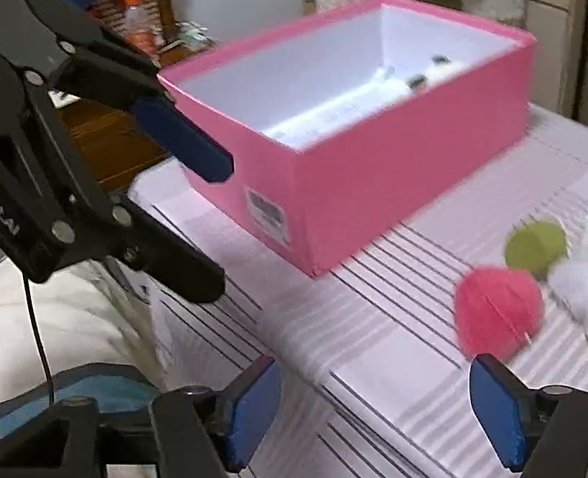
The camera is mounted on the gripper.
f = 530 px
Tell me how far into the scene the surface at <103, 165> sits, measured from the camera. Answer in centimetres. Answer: 122.1 cm
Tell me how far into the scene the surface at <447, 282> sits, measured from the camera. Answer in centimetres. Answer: 37.1 cm
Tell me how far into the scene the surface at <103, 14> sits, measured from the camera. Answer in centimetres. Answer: 121.5 cm
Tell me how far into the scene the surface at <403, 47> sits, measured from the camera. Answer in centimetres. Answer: 57.3 cm
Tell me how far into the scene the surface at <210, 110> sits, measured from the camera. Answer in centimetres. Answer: 37.7 cm
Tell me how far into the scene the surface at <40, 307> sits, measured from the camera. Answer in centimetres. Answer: 73.7 cm
